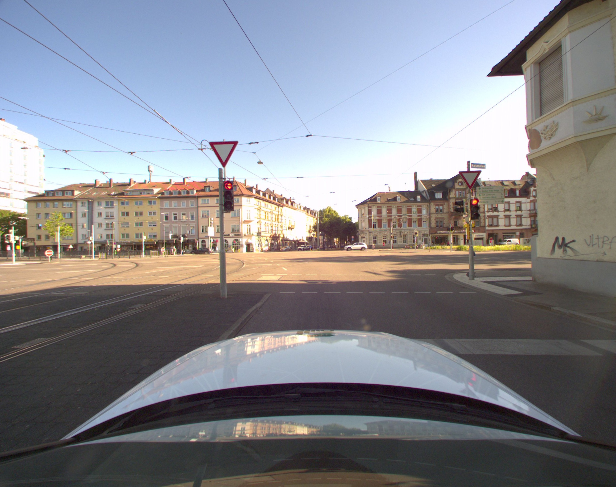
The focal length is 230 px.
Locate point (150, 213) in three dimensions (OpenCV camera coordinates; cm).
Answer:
(-4135, -711, 5885)

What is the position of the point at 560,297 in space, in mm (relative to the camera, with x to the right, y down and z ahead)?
(6141, 1359, 5697)

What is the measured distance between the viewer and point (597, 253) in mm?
5983

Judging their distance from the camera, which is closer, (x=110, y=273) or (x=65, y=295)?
(x=65, y=295)

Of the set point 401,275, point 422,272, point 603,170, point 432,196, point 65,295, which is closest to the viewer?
point 603,170

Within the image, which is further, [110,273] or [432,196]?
[432,196]

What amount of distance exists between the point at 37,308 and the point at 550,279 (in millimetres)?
13893

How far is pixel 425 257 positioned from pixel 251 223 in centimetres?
4684

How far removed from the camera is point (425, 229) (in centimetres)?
5713

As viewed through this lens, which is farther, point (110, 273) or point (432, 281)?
point (110, 273)

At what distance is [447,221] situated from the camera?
5728 centimetres

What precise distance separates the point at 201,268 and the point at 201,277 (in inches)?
197

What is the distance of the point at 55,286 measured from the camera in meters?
8.87

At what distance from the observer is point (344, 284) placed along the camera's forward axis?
27.3 feet

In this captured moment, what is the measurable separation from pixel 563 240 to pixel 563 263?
667mm

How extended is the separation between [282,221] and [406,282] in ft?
227

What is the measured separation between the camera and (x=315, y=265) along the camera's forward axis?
15.2 metres

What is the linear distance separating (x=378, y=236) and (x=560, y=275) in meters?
51.5

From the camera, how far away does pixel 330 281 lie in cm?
895

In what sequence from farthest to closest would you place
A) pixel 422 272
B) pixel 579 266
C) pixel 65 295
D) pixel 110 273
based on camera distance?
pixel 110 273, pixel 422 272, pixel 65 295, pixel 579 266

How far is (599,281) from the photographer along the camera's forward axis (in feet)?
19.3

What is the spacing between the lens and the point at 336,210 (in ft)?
234

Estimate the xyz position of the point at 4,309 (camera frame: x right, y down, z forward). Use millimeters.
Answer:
(-7310, 1580, 5477)
